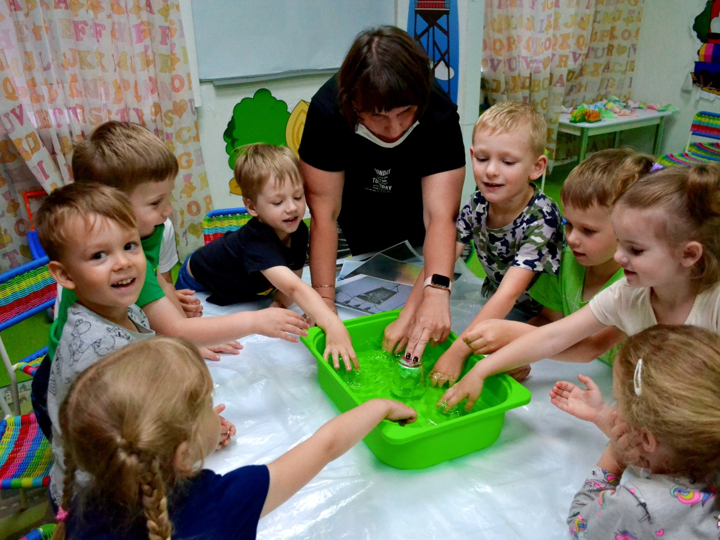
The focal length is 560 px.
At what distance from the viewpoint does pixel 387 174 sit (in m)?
1.63

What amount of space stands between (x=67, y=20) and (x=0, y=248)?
118cm

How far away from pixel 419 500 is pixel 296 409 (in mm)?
341

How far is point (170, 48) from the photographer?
9.33ft

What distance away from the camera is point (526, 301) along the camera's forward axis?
5.13 feet

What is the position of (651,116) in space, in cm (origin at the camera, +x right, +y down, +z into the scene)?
(221, -117, 422)

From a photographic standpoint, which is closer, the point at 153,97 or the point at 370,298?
the point at 370,298

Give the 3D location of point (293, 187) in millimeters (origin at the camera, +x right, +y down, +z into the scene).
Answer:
(-180, -222, 1503)

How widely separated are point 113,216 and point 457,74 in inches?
102

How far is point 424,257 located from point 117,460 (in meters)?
1.00

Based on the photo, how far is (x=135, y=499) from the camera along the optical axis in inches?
26.8

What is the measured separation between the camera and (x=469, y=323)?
148 centimetres

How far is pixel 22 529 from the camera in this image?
59.9 inches

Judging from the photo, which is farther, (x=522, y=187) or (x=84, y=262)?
(x=522, y=187)

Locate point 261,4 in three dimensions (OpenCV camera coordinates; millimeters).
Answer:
(-528, -1429, 3001)

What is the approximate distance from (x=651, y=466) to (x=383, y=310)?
808mm

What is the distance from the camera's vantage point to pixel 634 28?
4513 mm

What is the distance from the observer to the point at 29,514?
157 cm

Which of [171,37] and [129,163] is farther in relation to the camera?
[171,37]

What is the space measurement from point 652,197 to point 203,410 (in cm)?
82

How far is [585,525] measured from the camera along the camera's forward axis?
0.84 meters

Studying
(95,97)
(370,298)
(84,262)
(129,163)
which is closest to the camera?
(84,262)

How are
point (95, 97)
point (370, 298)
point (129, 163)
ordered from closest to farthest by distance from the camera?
point (129, 163), point (370, 298), point (95, 97)
